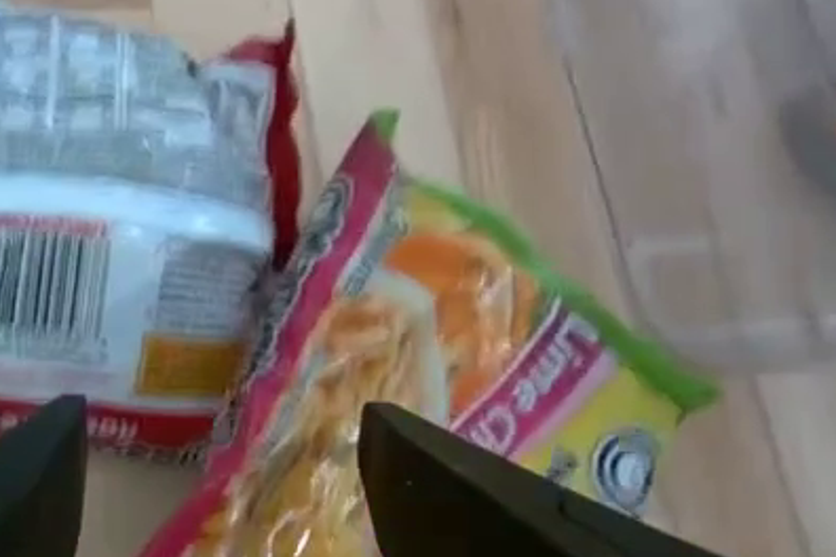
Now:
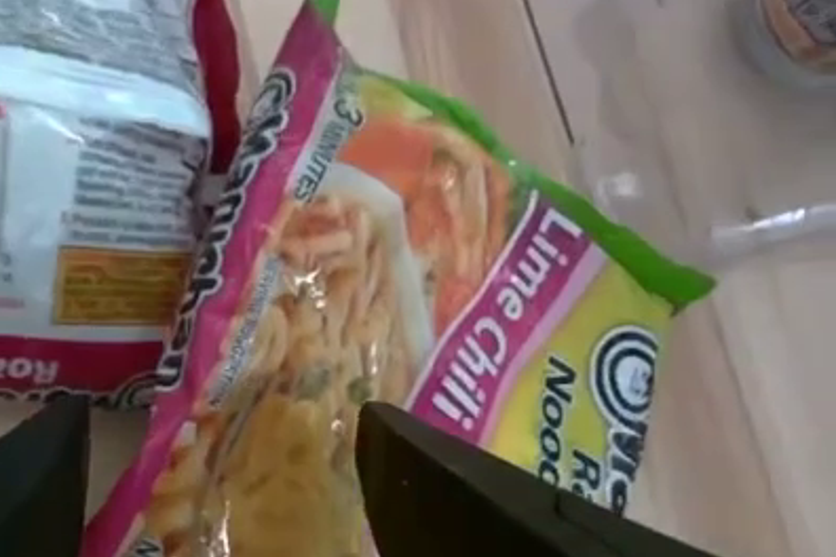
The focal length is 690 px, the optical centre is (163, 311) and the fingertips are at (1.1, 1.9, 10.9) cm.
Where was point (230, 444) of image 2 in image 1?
[267, 497]
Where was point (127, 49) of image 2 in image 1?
[207, 176]
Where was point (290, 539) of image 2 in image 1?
out of view
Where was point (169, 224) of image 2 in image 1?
[234, 317]
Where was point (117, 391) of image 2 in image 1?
[183, 450]
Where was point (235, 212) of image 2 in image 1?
[289, 306]
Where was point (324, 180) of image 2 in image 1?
[368, 281]
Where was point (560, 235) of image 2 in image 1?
[577, 339]
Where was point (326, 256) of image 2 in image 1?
[363, 347]
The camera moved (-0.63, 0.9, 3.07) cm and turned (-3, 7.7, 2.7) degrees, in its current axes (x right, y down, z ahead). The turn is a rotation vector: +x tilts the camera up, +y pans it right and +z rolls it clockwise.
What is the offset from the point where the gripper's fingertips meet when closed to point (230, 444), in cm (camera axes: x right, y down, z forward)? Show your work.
Same point in image 1: (267, 497)
Lens distortion: small
Corrected for the turn = (267, 497) rotated by (3, -7.7, -2.7) degrees = (180, 454)
Shift in x = 180 - 230 = -50 px
Pixels from centre = 180 - 163 = 17 px
Depth = (focal length * move right - pixels from centre * move ahead) / shift = (690 * (-0.63) - 17 * 3.07) / (-50) = (-434.7 - 52.19) / (-50) = -486.89 / (-50) = 9.7 cm
Right of the camera = (x - centre x) * depth / focal length = (230 - 163) * 9.7 / 690 = 0.9 cm
Down from the camera = (y - centre y) * depth / focal length = (444 - 311) * 9.7 / 690 = 1.9 cm
Offset = (right, down, depth) - fingertips = (0.9, 1.9, 9.7) - (1.1, 1.9, 10.9) = (-0.2, 0.0, -1.2) cm
Between the fingers? yes
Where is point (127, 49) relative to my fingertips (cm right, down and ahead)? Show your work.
Same point in image 1: (207, 176)
Lens distortion: small
Corrected for the turn = (207, 176) rotated by (3, -7.7, -2.7) degrees = (107, 138)
Shift in y = 138 - 49 = 89 px
Pixels from centre = 138 - 311 = -173 px
Depth = (focal length * move down - pixels from centre * move ahead) / shift = (690 * 0.9 - (-173) * 3.07) / 89 = (621 - (-531.11)) / 89 = 1152.11 / 89 = 12.9 cm
Right of the camera = (x - centre x) * depth / focal length = (127 - 163) * 12.9 / 690 = -0.7 cm
Down from the camera = (y - centre y) * depth / focal length = (49 - 311) * 12.9 / 690 = -4.9 cm
Offset = (right, down, depth) - fingertips = (-0.7, -4.9, 12.9) - (1.1, 1.9, 10.9) = (-1.8, -6.8, 2.0) cm
Between the fingers? no
